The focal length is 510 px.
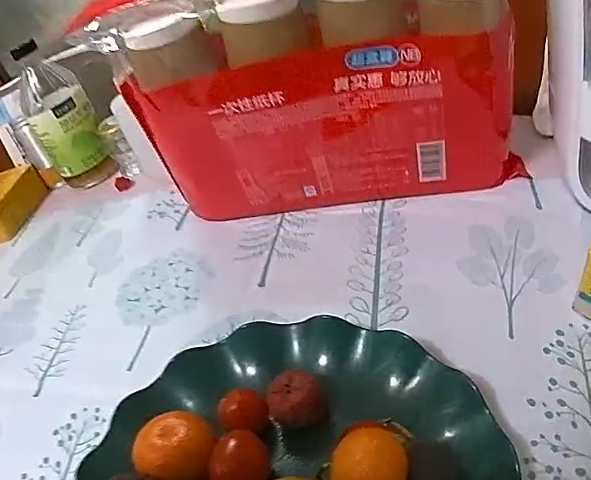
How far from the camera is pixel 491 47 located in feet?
1.058

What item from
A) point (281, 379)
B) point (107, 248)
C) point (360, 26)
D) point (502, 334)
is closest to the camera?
point (281, 379)

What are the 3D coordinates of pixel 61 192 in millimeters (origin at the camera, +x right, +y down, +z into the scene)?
(-291, -75, 602)

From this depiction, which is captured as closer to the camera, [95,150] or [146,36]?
[146,36]

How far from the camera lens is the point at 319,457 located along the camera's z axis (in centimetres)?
25.3

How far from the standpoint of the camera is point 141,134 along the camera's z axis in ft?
1.639

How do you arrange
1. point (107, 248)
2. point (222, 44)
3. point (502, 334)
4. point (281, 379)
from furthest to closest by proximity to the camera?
point (107, 248)
point (222, 44)
point (502, 334)
point (281, 379)

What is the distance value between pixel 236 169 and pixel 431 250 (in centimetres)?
16.2

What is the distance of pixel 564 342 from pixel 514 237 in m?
0.101

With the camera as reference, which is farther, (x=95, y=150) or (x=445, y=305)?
(x=95, y=150)

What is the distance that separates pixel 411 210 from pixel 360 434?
0.238 metres

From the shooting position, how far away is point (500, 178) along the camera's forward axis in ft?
1.347

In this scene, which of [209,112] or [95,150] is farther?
[95,150]

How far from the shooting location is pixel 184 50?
0.335 m

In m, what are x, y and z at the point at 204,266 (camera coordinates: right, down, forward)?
(-0.074, 0.021, 0.409)

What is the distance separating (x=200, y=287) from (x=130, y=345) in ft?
0.232

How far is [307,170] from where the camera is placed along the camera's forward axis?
1.320 feet

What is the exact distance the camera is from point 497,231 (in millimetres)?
371

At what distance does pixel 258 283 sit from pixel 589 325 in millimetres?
237

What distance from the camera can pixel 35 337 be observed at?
1.304ft

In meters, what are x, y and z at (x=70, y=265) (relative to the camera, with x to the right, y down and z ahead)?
(-0.219, 0.016, 0.465)

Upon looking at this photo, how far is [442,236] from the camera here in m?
0.378

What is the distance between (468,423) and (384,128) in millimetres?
220
